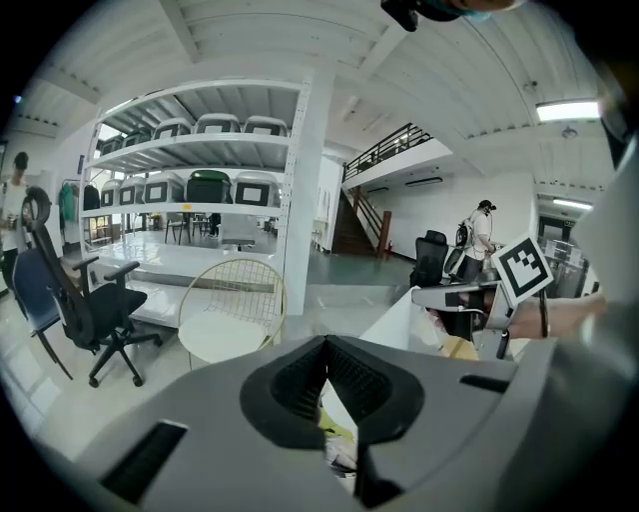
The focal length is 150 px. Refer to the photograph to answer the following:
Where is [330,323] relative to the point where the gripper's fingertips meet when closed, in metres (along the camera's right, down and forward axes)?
(0.081, 0.598, 1.354)

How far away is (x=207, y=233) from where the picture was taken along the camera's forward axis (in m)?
3.72

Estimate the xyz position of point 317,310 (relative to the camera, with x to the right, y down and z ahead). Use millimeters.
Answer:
(-59, 582, 1669)

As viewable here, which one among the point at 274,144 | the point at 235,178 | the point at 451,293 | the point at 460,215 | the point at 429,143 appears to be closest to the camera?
the point at 451,293

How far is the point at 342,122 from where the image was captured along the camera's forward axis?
5604 mm

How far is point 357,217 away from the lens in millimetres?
5138

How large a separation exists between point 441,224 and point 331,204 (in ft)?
9.33

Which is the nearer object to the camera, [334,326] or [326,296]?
[334,326]

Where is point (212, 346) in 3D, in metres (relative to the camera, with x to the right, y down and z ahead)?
(-0.436, 0.345, 0.471)

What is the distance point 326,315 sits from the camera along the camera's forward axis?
159.3cm

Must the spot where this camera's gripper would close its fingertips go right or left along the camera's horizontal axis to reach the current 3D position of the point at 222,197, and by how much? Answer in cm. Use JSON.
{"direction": "left", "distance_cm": 66.9}

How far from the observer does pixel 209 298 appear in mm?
1213

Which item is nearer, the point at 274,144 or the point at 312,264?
the point at 274,144

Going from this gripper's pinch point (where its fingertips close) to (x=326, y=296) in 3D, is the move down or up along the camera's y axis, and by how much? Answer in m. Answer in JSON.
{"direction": "down", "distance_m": 0.381}

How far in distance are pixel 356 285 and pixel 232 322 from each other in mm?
1463

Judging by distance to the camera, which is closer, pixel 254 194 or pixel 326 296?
pixel 254 194

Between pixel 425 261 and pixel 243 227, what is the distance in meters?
2.42

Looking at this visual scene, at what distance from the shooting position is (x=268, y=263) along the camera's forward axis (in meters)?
1.17

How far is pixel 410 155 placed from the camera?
2720 millimetres

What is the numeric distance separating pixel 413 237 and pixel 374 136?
17.829 feet

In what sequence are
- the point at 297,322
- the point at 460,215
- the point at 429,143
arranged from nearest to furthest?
the point at 297,322
the point at 429,143
the point at 460,215

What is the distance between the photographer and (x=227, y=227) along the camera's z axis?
1.63m

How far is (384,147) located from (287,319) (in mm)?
5499

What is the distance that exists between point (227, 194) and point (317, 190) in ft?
2.40

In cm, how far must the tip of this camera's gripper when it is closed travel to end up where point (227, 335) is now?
67.0

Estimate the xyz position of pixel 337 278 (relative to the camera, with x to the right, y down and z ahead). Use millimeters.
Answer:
(209, 253, 1982)

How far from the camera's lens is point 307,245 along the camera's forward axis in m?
1.37
